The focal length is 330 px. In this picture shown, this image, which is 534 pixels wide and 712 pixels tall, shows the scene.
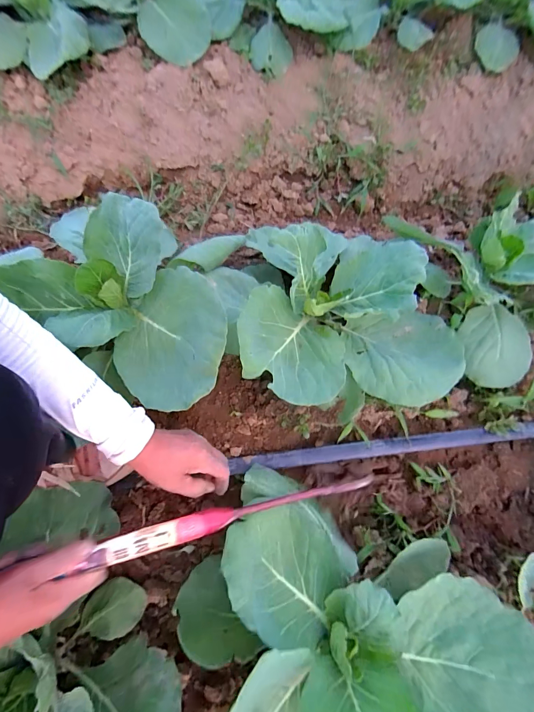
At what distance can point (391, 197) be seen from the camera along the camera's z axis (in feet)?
2.638

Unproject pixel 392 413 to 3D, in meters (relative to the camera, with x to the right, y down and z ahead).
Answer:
(0.186, 0.085, 0.490)

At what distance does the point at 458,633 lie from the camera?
371 mm

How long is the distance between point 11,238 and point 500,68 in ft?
3.855

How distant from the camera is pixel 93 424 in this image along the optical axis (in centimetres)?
33.6

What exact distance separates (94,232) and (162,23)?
658 millimetres

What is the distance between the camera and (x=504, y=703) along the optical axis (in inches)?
13.02

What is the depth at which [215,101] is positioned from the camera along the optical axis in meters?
0.748

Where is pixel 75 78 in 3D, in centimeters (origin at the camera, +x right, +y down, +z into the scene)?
(-42.2, -61.2, 72.9)

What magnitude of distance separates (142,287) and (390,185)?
2.232 feet

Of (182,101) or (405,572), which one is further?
(182,101)

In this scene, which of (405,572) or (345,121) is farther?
(345,121)

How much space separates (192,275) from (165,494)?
310mm

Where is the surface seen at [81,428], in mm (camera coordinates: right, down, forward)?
(-186, 73, 331)

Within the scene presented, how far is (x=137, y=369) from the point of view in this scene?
1.452ft

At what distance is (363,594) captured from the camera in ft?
1.123

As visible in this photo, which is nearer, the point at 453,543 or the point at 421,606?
the point at 421,606

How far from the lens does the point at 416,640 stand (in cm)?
37.1

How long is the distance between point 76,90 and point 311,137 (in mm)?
536

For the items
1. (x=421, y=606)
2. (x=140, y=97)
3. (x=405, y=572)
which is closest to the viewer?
(x=421, y=606)

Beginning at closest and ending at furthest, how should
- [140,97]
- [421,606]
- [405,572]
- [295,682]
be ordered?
[295,682]
[421,606]
[405,572]
[140,97]

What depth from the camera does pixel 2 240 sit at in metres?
0.710

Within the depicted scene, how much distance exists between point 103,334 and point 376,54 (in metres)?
0.930
